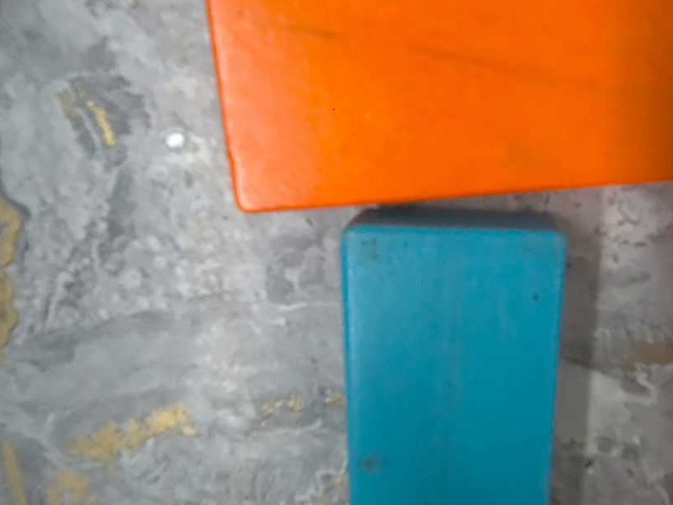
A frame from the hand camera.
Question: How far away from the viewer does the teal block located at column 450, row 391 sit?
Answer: 77 millimetres

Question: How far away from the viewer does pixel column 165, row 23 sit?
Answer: 92 millimetres

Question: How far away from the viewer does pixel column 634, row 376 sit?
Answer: 85 millimetres

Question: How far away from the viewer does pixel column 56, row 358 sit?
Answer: 107 millimetres

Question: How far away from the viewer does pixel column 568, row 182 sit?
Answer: 69 millimetres

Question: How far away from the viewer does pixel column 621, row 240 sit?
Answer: 81 millimetres

